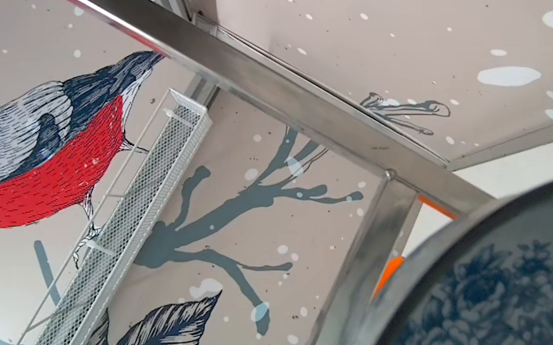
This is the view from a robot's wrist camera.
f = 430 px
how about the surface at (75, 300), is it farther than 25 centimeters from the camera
yes
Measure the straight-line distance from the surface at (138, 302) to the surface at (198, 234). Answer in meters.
0.115 meters
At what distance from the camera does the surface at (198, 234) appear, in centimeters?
64.0 centimeters
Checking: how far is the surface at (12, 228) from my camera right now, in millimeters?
639 millimeters
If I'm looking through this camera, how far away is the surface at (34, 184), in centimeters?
64.5 centimeters
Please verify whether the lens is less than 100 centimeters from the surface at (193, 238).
yes
